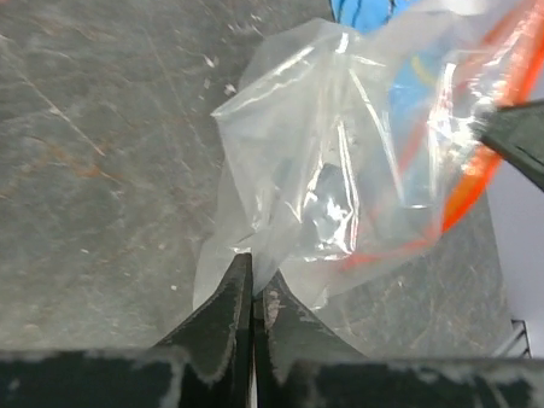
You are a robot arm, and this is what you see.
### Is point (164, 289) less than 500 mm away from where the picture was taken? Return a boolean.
true

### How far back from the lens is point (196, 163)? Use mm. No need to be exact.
323 mm

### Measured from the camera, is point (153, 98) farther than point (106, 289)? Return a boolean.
true

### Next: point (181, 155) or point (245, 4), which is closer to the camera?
point (181, 155)

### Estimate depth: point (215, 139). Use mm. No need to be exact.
339 mm

